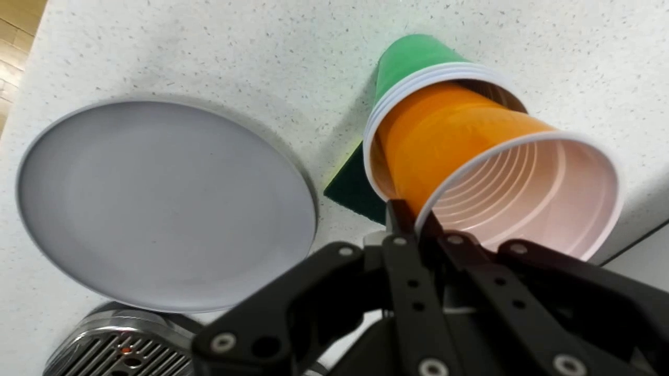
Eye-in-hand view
Are the camera and pixel x=107, y=229 separated by more than 0.3 metres? True or false? -> True.
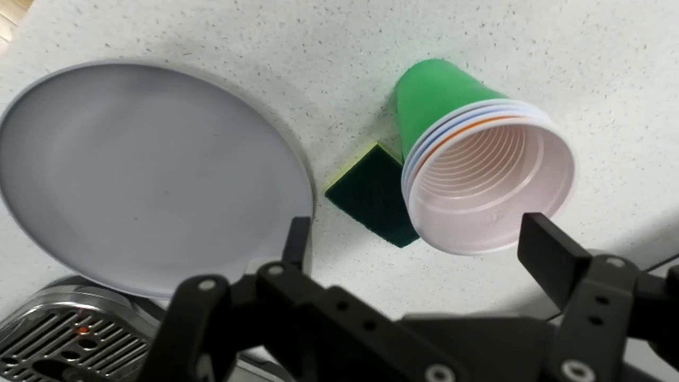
Are the camera and the flat round grey plate at x=158, y=175 separated by more than 0.7 metres? True or false? -> False.
